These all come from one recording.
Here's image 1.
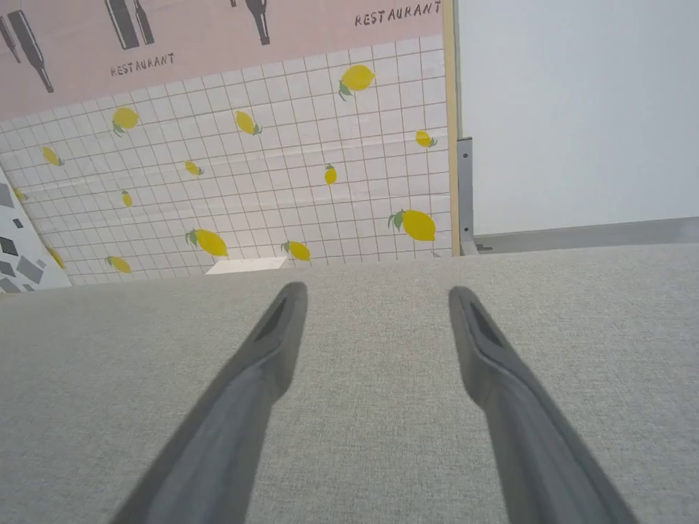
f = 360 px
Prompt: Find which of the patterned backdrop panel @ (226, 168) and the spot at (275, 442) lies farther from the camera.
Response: the patterned backdrop panel @ (226, 168)

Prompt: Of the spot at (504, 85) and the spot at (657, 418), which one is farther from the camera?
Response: the spot at (504, 85)

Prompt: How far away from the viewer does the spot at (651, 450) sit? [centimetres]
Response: 18 cm

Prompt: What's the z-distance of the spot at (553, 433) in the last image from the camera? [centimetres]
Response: 6 cm

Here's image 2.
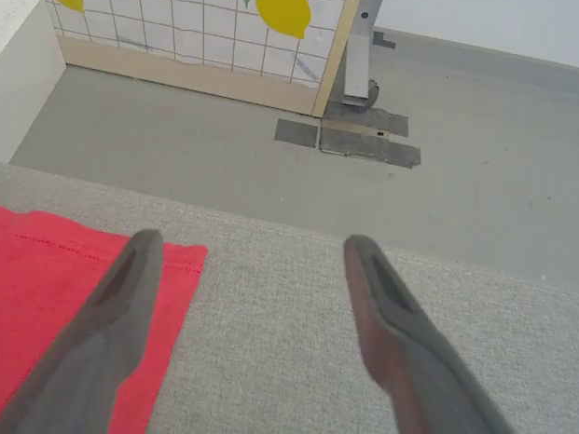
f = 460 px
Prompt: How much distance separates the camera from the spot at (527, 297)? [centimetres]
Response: 30 cm

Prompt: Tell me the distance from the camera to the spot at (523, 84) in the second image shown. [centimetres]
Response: 92 cm

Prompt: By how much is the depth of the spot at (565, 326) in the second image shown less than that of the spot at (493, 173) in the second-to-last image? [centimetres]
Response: 70 cm

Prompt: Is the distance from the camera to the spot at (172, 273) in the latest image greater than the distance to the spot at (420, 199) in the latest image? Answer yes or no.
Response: no

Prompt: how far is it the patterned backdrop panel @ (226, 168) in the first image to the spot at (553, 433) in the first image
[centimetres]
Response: 98 cm

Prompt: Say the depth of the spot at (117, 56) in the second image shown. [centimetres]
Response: 76 cm

